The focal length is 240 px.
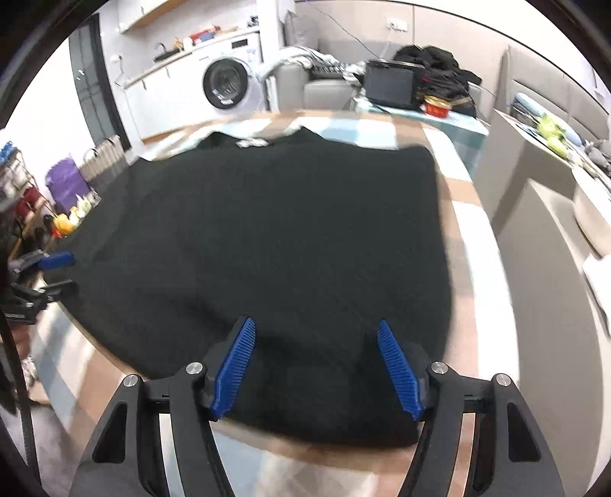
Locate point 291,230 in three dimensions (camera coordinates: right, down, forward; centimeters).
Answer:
(-2.0, -2.7, 20.0)

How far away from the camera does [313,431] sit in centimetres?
10.5

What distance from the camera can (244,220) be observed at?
21.4cm

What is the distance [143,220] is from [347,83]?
1684 mm

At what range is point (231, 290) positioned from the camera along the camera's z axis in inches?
6.67

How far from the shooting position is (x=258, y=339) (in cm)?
14.4

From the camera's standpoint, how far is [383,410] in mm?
107

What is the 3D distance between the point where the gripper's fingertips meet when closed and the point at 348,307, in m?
0.03

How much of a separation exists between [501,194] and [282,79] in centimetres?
162.9

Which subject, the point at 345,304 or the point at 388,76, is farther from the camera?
the point at 388,76

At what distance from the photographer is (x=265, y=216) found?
0.21 metres

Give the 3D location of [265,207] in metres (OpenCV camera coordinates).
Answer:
(-0.048, -0.053, 0.223)

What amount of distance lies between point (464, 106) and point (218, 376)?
1498 millimetres

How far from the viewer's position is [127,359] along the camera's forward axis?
136mm

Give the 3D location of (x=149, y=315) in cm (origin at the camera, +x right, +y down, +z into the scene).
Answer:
(-14.2, 4.6, 16.0)

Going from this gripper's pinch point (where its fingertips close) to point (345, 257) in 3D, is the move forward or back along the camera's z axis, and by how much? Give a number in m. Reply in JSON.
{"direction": "forward", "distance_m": 0.047}

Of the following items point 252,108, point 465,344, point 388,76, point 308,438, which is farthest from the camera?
point 252,108

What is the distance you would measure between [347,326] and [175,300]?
0.14m

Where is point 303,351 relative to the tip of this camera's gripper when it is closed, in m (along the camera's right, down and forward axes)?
(-0.008, 0.019, 0.008)

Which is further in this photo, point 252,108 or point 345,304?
point 252,108

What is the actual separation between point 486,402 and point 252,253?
18.3 centimetres

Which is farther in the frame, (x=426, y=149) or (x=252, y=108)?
(x=252, y=108)

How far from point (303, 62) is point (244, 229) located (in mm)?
1784

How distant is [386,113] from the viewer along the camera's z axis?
0.82m

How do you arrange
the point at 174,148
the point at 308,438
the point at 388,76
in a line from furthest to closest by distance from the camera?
the point at 388,76
the point at 174,148
the point at 308,438

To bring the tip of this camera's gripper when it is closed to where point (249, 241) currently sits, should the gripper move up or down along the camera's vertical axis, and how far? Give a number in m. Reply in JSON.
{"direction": "up", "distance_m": 0.054}

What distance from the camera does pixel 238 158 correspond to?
0.29 m
